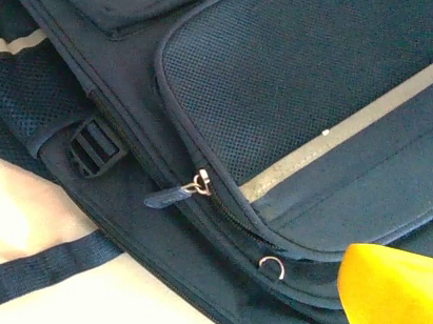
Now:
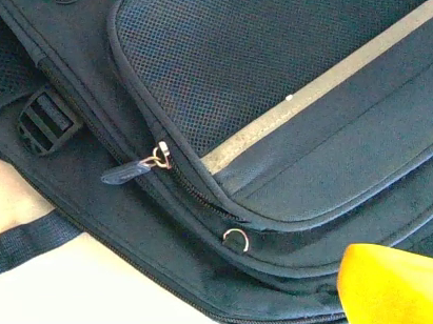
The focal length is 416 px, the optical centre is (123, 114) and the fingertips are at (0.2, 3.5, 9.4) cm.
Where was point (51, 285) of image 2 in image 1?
[91, 302]
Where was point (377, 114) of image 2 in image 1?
[415, 151]
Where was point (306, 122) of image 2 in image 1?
[342, 156]
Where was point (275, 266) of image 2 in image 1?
[310, 296]
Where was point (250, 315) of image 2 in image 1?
out of view
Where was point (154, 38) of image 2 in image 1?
[197, 73]
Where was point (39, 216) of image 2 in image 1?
[83, 235]
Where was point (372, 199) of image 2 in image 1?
[409, 234]
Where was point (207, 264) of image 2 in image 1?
[243, 290]
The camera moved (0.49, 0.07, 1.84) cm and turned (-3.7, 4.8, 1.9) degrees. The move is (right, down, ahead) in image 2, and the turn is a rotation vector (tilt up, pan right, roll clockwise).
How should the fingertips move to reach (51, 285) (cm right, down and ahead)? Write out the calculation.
Match in image 1: (91, 302)
Lens distortion: small, but the shift is too small to rely on once the turn is undone
Depth ≈ 26.4 cm
Right of the camera ≈ -4.7 cm
Down from the camera ≈ 11.0 cm
From the fingertips = (right, down, depth) - fingertips = (-4.7, 11.0, 26.4) - (0.2, 3.5, 9.4) = (-4.9, 7.5, 17.0) cm
Between the fingers? no
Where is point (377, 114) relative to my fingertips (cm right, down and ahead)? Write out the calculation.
Match in image 1: (415, 151)
Lens distortion: small
Corrected for the turn = (415, 151) rotated by (3.7, -4.8, -1.9) degrees = (366, 114)
Disparity in x = 366 - 377 = -11 px
Pixels from centre = 366 - 123 = 243 px
Depth = (focal length * move right - pixels from centre * move ahead) / disparity = (416 * 0.49 - 243 * 1.84) / (-11) = (203.84 - 447.12) / (-11) = -243.28 / (-11) = 22.1 cm
Right of the camera ≈ 13.7 cm
Down from the camera ≈ 0.0 cm
From the fingertips = (right, down, depth) - fingertips = (13.7, 0.0, 22.1) - (0.2, 3.5, 9.4) = (13.5, -3.5, 12.7) cm
Between the fingers? no
